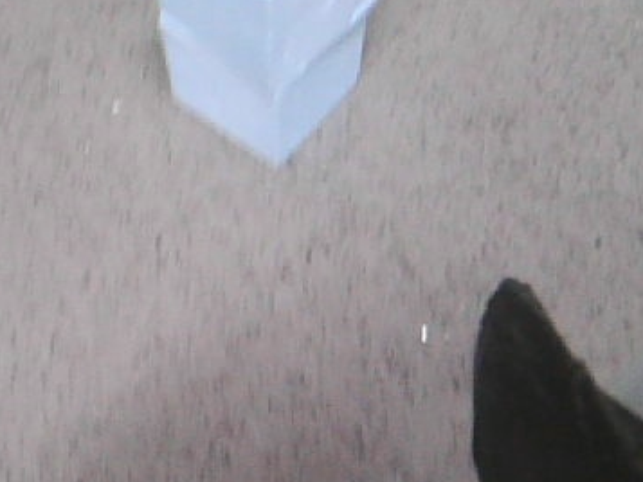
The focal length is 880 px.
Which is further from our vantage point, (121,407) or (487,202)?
(487,202)

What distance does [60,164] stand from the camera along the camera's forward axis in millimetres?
369

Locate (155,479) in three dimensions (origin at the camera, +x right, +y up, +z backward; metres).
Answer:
(-0.059, -0.085, -0.317)

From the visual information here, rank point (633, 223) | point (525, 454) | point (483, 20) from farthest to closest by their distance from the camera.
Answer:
point (483, 20)
point (633, 223)
point (525, 454)

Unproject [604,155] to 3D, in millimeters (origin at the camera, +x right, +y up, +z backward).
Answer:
(117, 36, -384)

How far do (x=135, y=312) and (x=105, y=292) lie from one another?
0.050 ft

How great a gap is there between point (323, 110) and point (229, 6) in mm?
96

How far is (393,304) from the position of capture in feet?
1.149

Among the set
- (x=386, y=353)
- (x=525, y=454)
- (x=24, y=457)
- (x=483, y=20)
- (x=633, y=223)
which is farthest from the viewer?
(x=483, y=20)

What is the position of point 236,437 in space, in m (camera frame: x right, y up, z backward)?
(-0.031, -0.072, -0.325)

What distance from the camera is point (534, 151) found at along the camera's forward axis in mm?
384

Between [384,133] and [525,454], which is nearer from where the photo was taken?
[525,454]

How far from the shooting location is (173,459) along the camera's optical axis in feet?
1.049

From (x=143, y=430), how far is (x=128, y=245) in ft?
0.248

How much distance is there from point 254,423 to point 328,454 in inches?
1.13

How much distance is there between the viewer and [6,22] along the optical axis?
0.400 meters

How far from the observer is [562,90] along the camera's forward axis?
0.398m

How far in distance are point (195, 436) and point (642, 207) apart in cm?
20.1

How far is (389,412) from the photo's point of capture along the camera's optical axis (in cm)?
33.2

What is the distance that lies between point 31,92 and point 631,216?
26.0 cm

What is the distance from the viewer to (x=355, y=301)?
35.0cm

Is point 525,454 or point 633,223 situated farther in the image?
point 633,223

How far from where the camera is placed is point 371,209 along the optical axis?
1.206 feet
